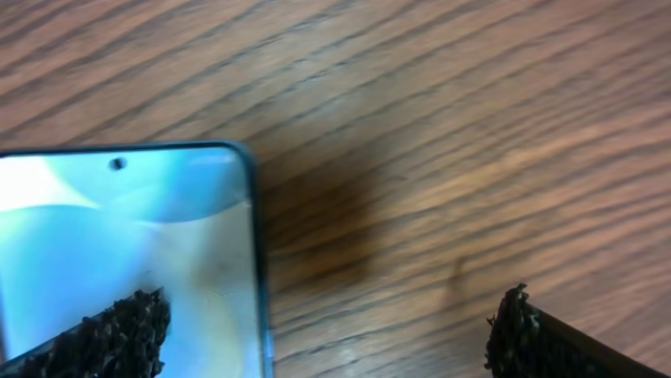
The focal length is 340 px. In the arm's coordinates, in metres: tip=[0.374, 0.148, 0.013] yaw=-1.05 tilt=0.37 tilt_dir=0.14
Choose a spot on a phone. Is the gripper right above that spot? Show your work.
Phone: pixel (129, 218)
Where the gripper would land: (323, 285)
Offset right in the picture ≈ -0.061 m
Offset up in the picture ≈ 0.024 m
Picture right, in the arm's axes = (cos(yaw), sin(yaw)) = (cos(-1.05), sin(-1.05)) = (0.498, -0.867)
Picture up, in the arm's axes = (-sin(yaw), cos(yaw)) = (0.867, 0.498)
Move = offset right · picture right + offset up · picture up = -0.061 · (0.498, -0.867) + 0.024 · (0.867, 0.498) = (-0.010, 0.065) m
Target = tip + move = (0.374, 0.148) + (-0.010, 0.065) = (0.364, 0.213) m
Distance to move = √((-0.010)² + 0.065²) = 0.066 m
Lined up (within 0.02 m)? 0.066 ≥ 0.02, so no
